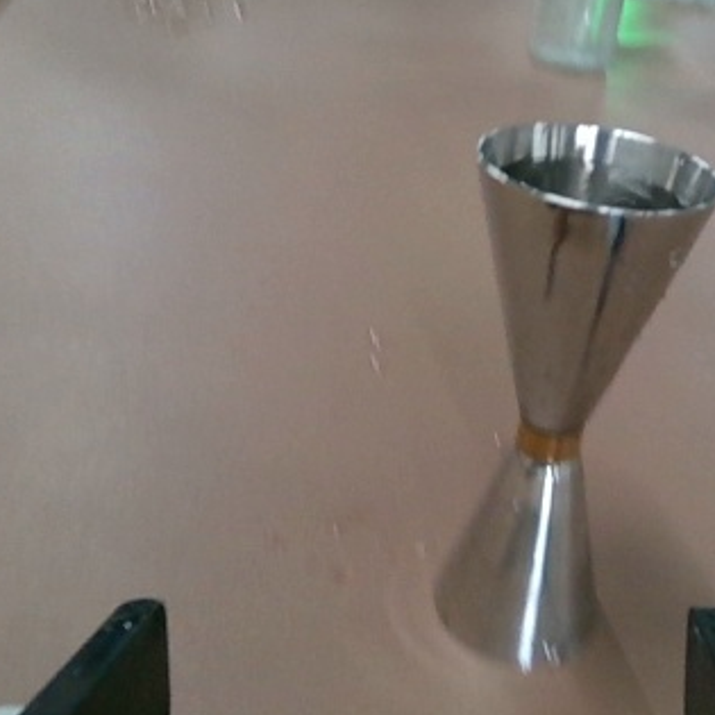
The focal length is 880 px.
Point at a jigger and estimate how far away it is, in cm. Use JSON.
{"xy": [598, 212], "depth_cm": 15.0}
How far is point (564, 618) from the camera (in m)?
0.21
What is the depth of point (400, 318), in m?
0.33
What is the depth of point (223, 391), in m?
0.28
